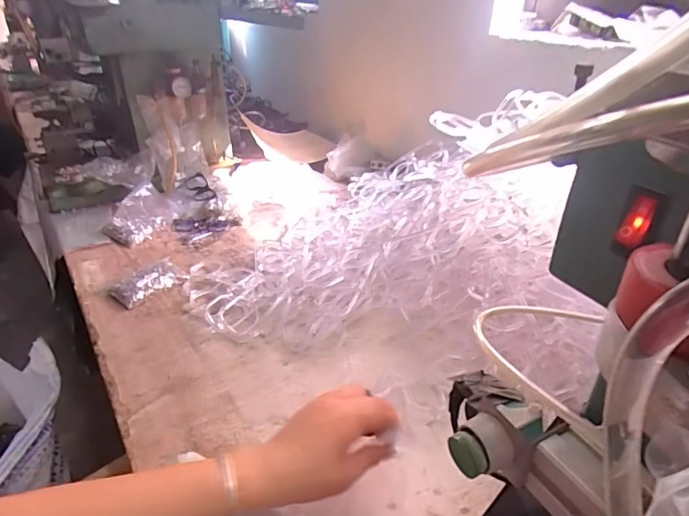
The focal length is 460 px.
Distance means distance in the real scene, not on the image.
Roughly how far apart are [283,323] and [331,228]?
252mm

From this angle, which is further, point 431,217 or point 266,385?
point 431,217

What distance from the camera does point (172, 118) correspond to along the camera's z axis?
1054mm

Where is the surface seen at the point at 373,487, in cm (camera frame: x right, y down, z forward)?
(3.1, 24.4, 49.6)

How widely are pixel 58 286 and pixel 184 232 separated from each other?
11.31 inches

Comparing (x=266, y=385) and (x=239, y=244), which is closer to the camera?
(x=266, y=385)

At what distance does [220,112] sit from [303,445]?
0.920 meters

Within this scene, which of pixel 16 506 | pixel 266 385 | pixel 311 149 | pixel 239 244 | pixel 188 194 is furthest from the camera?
pixel 311 149

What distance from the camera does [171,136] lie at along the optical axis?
1.085m

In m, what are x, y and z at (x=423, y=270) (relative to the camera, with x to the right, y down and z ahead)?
(0.120, 0.018, 0.703)

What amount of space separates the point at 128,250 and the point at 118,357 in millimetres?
314

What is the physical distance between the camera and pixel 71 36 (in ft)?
3.270

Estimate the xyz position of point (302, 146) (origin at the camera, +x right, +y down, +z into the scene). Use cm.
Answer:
(-12.4, -33.3, 137.5)

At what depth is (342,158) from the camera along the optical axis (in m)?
1.198

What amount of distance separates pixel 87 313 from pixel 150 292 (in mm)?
101

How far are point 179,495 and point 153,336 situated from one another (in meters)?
0.368

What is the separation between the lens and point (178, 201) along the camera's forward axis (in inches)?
41.14

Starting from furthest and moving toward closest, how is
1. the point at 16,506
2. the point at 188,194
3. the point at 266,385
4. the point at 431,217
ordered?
the point at 188,194
the point at 431,217
the point at 266,385
the point at 16,506

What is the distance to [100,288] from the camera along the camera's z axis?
0.794 meters

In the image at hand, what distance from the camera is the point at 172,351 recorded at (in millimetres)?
675

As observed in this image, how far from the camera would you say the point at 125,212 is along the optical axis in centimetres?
97.3

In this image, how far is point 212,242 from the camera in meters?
0.954
